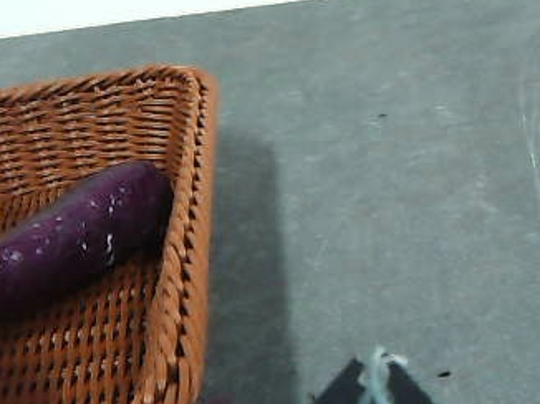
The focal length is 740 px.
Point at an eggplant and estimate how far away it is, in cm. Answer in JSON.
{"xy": [108, 216], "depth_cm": 32.1}
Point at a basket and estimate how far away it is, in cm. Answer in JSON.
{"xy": [93, 378], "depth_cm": 29.1}
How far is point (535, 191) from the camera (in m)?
0.398
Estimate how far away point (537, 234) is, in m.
0.366
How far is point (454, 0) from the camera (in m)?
0.678
